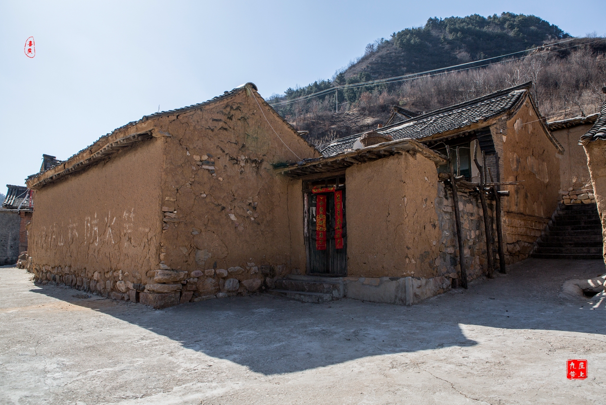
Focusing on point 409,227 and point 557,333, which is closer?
point 557,333

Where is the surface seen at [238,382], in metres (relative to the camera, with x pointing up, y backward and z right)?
(-1.46, -2.81, -0.53)

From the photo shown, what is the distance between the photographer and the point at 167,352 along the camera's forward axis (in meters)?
3.60

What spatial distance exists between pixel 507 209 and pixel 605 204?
10.8 feet

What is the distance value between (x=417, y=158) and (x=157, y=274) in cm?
496

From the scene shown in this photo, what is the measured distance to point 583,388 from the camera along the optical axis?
7.91 feet

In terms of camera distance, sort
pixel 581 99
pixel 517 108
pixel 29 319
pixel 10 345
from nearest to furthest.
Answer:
1. pixel 10 345
2. pixel 29 319
3. pixel 517 108
4. pixel 581 99

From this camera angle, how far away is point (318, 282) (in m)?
6.75

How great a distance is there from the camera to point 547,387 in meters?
2.47

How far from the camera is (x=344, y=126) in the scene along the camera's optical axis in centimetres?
3338

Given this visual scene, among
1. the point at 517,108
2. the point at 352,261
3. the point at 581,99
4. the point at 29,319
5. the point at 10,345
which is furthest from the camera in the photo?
the point at 581,99

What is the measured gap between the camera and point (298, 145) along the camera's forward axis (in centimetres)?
862

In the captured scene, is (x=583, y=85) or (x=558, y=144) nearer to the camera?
(x=558, y=144)

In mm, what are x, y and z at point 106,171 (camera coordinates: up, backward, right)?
(655, -7195, -4094)

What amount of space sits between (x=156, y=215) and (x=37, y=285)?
596 centimetres

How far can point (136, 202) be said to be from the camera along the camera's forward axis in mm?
6246

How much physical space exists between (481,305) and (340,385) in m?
4.14

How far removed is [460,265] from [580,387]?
16.2 feet

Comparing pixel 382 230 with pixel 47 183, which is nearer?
pixel 382 230

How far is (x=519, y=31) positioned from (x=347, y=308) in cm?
5055

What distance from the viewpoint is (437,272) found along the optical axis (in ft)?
22.0

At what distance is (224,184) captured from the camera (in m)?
6.77

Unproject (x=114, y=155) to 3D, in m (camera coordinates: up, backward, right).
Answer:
(0.97, -7.04, -3.84)
